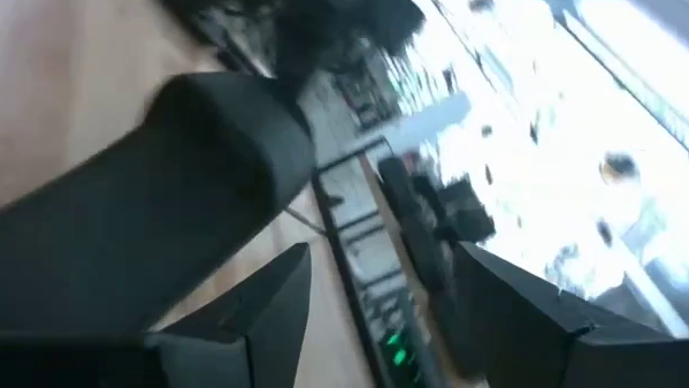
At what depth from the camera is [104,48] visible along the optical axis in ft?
1.096

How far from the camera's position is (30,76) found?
0.248m

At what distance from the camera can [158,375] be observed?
0.121ft

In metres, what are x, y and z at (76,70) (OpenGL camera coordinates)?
(-0.207, 0.095, -0.290)

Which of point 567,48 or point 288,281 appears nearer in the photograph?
point 288,281

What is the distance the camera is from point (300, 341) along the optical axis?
0.093 metres

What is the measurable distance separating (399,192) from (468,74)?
155.23 inches

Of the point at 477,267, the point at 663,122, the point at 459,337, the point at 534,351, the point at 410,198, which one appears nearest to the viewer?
the point at 534,351

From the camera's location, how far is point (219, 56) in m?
0.600

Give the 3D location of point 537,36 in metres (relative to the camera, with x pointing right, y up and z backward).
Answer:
(1.850, 1.508, -3.529)

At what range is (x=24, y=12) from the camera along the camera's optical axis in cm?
27.0

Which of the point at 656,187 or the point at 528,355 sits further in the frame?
the point at 656,187

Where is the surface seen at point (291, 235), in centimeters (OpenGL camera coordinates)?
(-7.7, -6.1, -55.1)

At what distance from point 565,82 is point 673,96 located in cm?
83.0

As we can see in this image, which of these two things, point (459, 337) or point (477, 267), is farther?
point (459, 337)

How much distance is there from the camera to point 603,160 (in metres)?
3.542

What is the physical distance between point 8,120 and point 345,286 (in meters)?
0.544

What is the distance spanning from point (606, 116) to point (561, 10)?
1.062 metres

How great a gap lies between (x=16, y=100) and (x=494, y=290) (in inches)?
11.33

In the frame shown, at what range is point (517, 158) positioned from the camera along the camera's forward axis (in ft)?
12.951

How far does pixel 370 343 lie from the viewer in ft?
2.052

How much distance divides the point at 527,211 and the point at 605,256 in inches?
32.22

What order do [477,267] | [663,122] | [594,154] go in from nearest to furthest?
[477,267], [663,122], [594,154]
